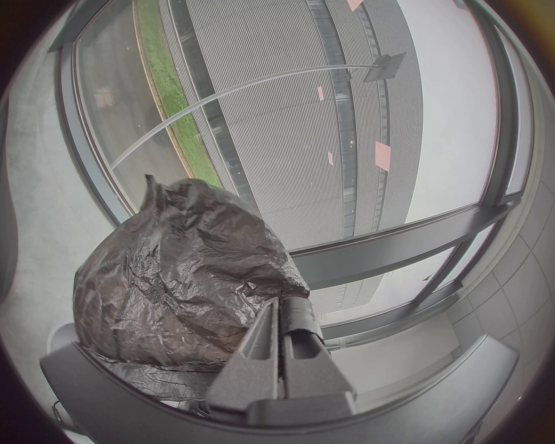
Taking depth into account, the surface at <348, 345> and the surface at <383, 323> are 54 cm apart.
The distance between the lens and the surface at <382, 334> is 147 cm.
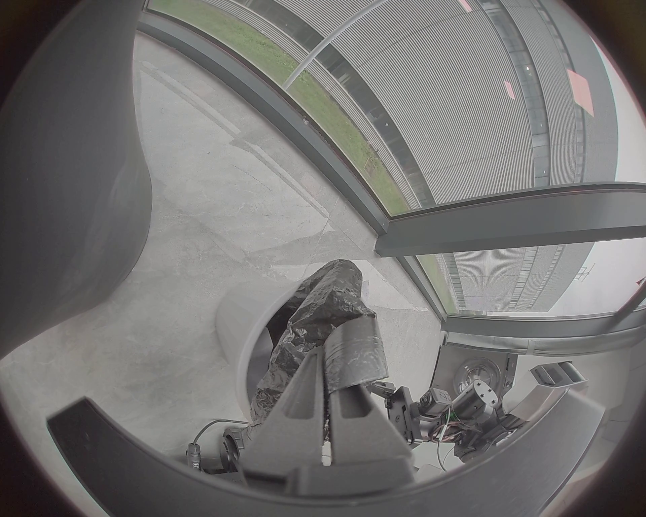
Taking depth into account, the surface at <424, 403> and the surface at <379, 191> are 64 cm apart.
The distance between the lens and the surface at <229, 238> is 35 cm.
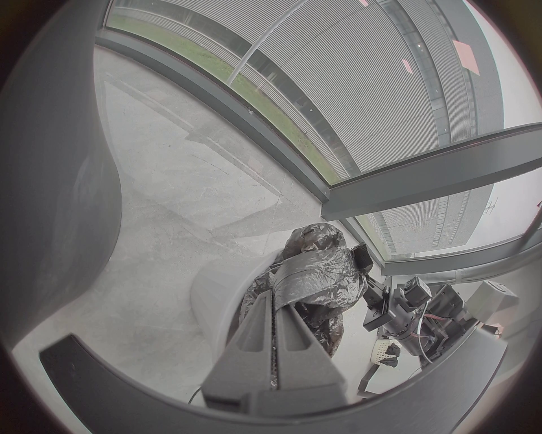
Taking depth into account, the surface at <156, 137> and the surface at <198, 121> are 13 cm apart.
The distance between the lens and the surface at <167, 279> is 26 cm.
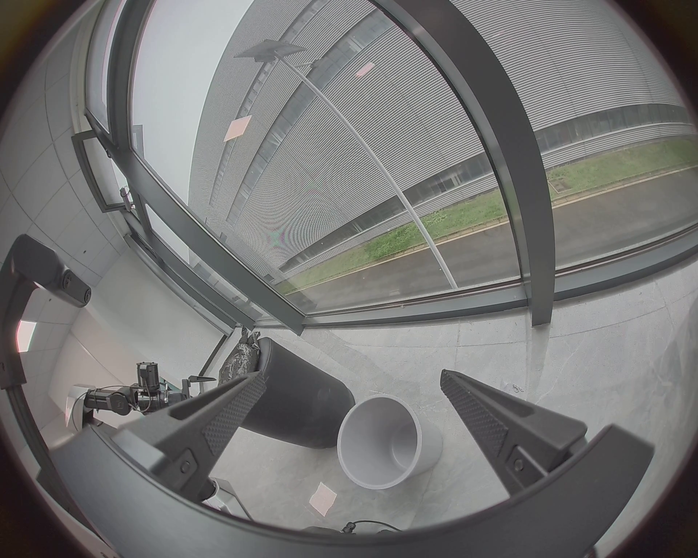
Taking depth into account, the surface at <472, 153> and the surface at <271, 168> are 61 cm apart.
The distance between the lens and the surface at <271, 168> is 57 cm.
